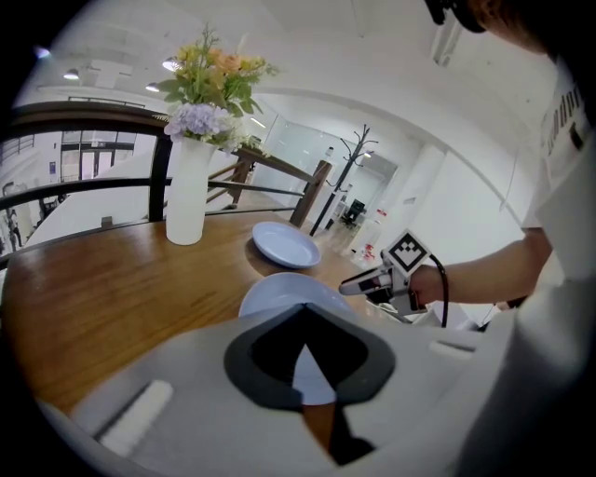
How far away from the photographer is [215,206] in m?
2.138

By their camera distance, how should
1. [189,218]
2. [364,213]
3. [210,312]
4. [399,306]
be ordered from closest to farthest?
[210,312] → [399,306] → [189,218] → [364,213]

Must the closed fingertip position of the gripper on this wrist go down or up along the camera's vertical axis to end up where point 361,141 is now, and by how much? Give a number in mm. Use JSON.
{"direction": "up", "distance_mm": 1015}

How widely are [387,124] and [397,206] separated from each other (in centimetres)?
201.5

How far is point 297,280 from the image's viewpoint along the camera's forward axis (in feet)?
1.041

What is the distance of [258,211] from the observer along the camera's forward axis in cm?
101.6

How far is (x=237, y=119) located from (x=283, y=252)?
0.383 metres

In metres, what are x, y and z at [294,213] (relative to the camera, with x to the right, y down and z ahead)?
(-0.072, -0.283, 1.716)

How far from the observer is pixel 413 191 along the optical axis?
175.2cm

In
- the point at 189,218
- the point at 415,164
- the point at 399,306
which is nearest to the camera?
the point at 399,306

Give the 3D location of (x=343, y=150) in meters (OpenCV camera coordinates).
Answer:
(1.064, -2.157, 3.097)

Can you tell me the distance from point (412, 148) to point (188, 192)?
157.17 inches

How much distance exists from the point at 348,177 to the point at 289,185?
1.538m

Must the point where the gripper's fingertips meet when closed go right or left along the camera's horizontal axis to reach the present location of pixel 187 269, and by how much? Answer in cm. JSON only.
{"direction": "left", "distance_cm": 23.8}

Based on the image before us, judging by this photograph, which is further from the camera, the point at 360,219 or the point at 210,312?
the point at 360,219

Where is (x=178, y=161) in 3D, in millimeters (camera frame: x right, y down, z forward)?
(-249, -153, 211)

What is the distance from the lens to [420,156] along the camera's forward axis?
2.206 meters

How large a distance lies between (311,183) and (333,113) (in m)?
2.798

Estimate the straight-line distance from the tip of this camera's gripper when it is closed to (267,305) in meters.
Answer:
0.183

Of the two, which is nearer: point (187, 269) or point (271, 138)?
point (187, 269)

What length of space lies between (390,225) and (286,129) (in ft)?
12.571

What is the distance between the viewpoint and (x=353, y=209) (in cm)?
520.5

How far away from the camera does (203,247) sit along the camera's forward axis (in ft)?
1.019

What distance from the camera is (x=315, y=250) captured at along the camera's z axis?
0.529 m

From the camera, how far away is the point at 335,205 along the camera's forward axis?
11.372ft

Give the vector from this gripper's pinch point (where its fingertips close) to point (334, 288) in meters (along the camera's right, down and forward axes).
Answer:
(0.099, 0.108, 0.305)

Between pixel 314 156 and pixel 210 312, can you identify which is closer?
pixel 210 312
